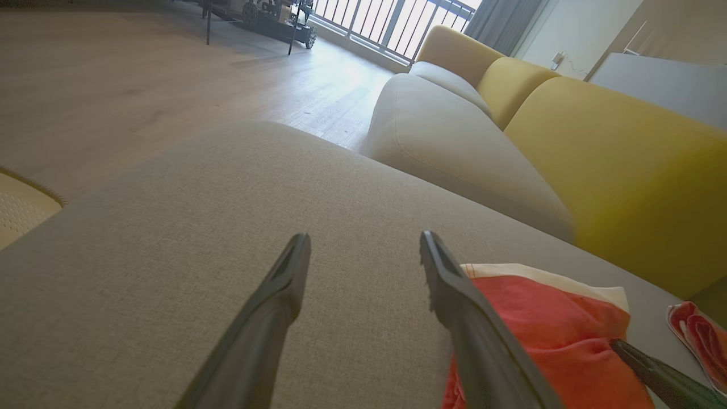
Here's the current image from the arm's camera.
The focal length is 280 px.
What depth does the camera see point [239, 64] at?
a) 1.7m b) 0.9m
a
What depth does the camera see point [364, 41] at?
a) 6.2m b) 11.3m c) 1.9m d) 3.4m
d
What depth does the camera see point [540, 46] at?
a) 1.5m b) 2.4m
b
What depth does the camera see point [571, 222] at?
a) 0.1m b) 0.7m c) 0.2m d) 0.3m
b
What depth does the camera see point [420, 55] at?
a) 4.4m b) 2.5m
b
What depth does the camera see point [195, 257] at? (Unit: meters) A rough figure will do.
0.2m
